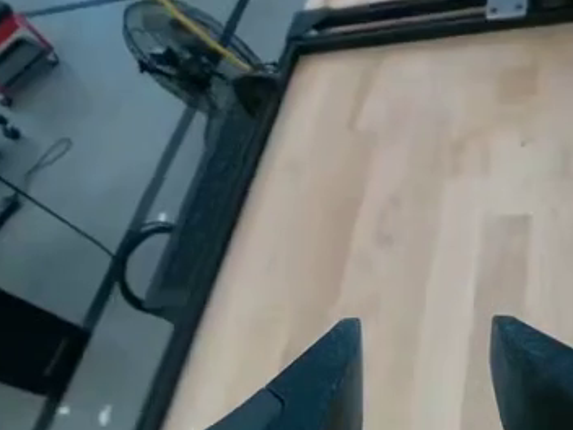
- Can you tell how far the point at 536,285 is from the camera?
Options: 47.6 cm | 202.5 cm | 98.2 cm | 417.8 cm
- 47.6 cm
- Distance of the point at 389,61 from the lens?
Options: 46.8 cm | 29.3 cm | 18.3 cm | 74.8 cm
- 74.8 cm
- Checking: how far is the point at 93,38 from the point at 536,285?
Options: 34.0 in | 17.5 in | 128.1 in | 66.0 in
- 128.1 in
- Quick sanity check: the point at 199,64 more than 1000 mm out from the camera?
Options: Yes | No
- Yes
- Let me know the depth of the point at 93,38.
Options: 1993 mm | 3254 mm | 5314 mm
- 3254 mm
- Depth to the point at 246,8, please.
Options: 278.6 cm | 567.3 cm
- 278.6 cm
